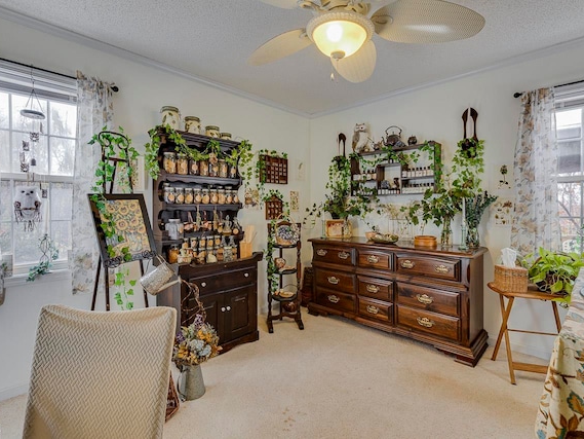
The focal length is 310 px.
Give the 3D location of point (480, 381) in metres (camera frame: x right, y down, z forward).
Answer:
(1.42, 1.22, 2.38)

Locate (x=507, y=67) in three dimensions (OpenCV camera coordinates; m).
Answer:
(1.98, -1.39, 2.92)

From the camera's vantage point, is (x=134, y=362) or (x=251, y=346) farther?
(x=251, y=346)

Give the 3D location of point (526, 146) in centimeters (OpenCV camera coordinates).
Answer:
(203, -63, 276)

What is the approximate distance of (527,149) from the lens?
9.05 ft

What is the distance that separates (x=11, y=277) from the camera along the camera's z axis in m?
2.06

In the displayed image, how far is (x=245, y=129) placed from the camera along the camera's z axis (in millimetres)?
3562

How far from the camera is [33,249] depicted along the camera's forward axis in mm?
2217

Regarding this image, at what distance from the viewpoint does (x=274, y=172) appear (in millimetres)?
3866

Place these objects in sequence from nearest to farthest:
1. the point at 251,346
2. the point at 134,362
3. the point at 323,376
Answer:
the point at 134,362 < the point at 323,376 < the point at 251,346

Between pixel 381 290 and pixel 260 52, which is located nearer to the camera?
pixel 260 52

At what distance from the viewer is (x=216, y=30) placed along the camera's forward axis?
2.27 metres

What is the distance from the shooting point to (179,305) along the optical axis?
2.47 meters

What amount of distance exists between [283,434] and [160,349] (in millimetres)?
1099

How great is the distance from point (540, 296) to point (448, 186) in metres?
1.33

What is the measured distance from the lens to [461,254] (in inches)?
105

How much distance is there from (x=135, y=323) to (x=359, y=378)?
183 centimetres

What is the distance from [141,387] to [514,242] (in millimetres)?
3065

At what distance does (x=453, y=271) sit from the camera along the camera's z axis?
2727 mm

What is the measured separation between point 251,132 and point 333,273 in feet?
6.20

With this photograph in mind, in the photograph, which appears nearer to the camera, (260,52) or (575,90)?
(260,52)

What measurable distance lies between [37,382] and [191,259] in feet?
5.22

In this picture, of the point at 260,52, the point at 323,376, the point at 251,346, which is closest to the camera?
the point at 260,52
